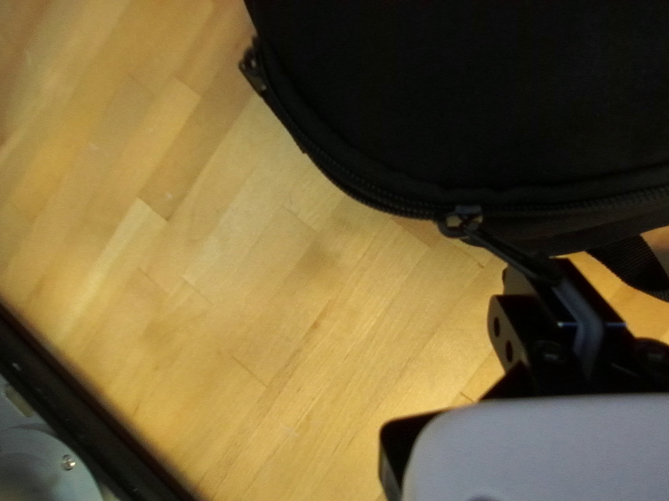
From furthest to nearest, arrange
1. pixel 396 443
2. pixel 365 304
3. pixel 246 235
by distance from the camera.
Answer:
1. pixel 246 235
2. pixel 365 304
3. pixel 396 443

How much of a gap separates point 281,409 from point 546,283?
7.45 inches

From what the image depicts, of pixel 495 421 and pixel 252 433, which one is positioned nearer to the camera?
pixel 495 421

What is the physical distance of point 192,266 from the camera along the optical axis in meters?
0.302

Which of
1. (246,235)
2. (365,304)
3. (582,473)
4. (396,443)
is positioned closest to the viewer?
(582,473)

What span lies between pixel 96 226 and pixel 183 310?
0.085 metres

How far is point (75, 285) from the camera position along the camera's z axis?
326 mm

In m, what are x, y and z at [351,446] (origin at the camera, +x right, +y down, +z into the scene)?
(0.010, 0.108, 0.267)

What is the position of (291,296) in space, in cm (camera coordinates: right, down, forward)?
(-2.5, 2.7, 28.3)

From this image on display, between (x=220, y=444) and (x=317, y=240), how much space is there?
5.30 inches

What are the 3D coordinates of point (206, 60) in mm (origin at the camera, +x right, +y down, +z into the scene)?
(-80, -118, 308)

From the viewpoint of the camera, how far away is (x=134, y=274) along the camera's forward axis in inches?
12.34

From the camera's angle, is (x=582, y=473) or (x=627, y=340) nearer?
(x=582, y=473)

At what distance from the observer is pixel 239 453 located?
286 mm

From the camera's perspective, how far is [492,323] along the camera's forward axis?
15.3cm

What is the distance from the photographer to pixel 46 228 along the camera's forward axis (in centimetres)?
33.5

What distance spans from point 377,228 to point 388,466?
7.28 inches

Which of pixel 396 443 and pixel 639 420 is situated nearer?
pixel 639 420

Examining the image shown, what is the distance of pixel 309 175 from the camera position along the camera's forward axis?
0.283 meters

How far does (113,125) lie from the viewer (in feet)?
1.064

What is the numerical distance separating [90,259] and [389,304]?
199 millimetres

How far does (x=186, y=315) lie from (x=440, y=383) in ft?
0.514

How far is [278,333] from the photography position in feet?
0.930
